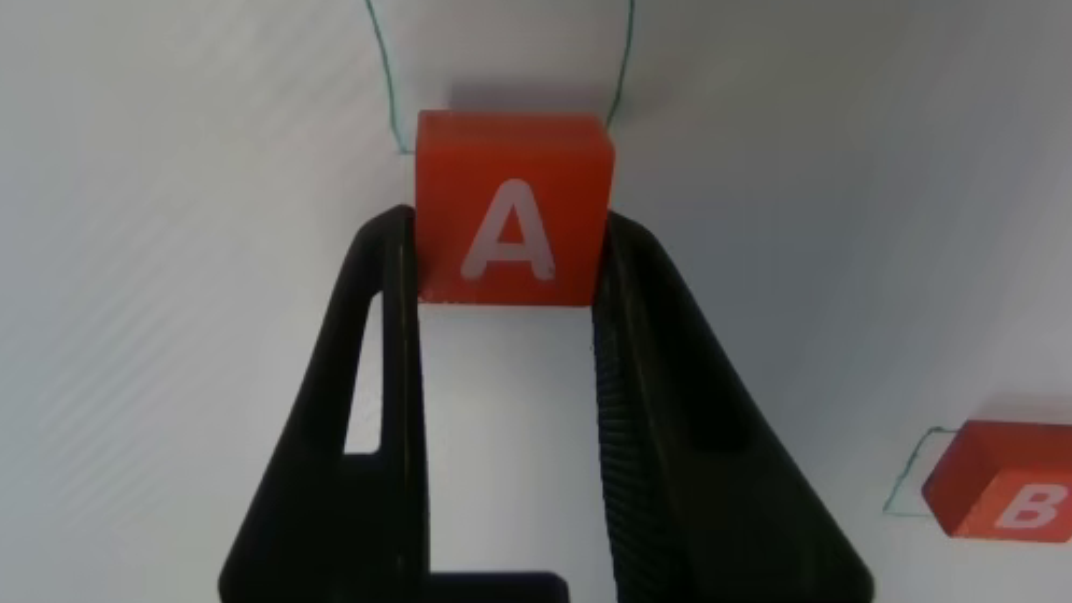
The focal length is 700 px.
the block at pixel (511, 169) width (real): 3.1 cm
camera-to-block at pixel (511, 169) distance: 11.0 cm
